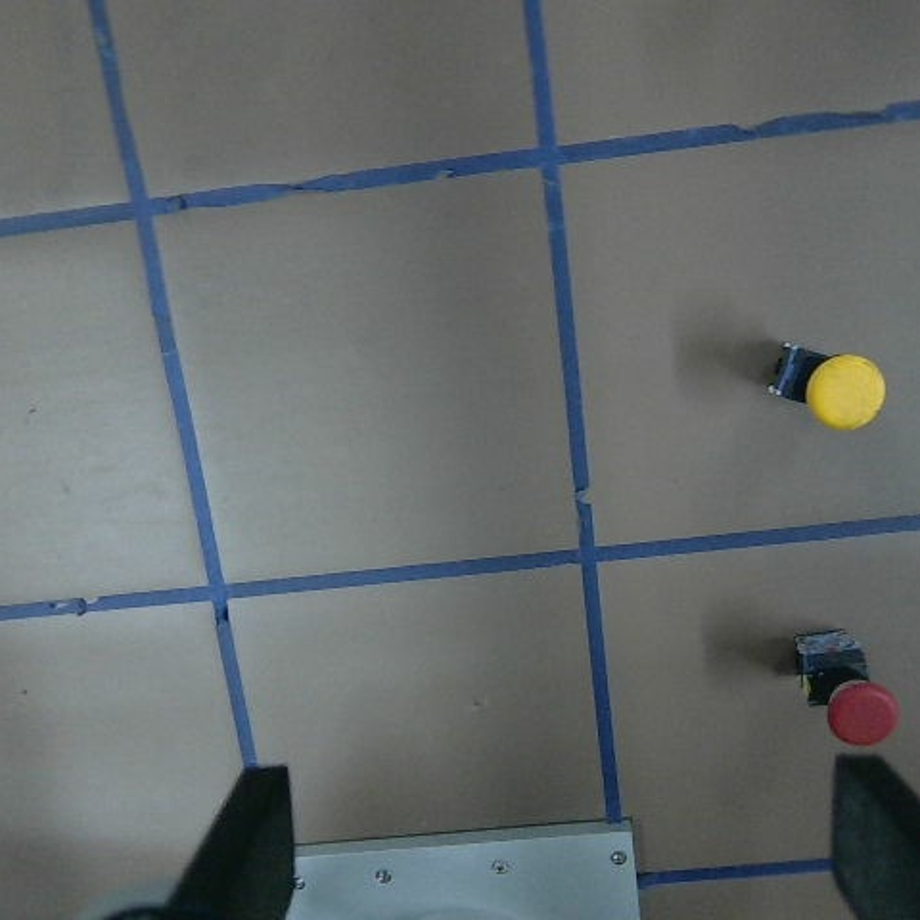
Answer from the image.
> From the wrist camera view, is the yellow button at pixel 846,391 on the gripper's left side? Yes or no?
no
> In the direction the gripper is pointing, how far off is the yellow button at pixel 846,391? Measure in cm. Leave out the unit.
30.0
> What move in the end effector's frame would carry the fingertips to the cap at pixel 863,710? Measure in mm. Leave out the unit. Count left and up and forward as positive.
(-194, -118, 325)
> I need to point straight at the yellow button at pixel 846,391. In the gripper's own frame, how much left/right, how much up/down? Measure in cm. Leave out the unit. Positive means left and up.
(-16.7, 5.9)
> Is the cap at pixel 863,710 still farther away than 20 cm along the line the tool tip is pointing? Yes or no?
yes
